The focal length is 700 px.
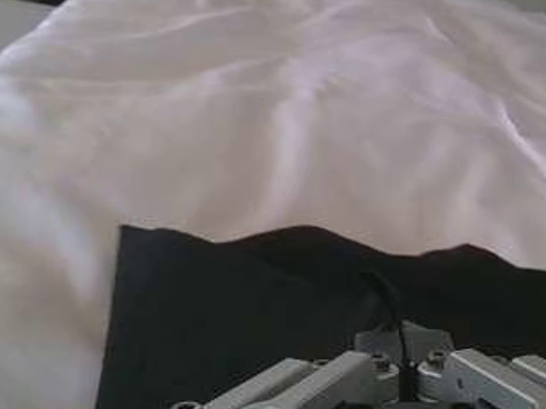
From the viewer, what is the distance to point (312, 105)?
0.562 meters

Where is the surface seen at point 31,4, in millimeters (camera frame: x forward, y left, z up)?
(1288, 426, 357)

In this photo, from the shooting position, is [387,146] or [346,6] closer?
[387,146]

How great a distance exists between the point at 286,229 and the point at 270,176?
0.077 metres

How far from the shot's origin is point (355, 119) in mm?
550

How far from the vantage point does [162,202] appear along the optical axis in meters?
0.379

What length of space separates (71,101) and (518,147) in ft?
1.145

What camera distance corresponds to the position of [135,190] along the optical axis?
383mm

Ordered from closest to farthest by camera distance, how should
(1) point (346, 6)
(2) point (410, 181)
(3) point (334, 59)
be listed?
(2) point (410, 181)
(3) point (334, 59)
(1) point (346, 6)

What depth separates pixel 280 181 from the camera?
43.7 centimetres

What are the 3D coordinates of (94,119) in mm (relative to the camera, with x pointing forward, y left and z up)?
(455, 111, 54)

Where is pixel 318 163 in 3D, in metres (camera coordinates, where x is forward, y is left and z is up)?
(0.466, -0.031, 0.027)

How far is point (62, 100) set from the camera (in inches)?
18.76

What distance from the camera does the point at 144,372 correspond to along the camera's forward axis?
26.0cm

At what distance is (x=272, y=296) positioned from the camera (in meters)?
0.317

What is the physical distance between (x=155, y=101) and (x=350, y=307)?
0.836ft

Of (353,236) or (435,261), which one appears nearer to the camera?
(435,261)

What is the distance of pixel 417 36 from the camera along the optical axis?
817 millimetres

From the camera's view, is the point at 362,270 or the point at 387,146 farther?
the point at 387,146

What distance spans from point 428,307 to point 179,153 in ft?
0.607

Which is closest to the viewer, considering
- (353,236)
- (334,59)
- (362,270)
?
(362,270)

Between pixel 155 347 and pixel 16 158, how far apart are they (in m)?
0.165

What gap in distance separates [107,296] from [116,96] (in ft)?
0.769
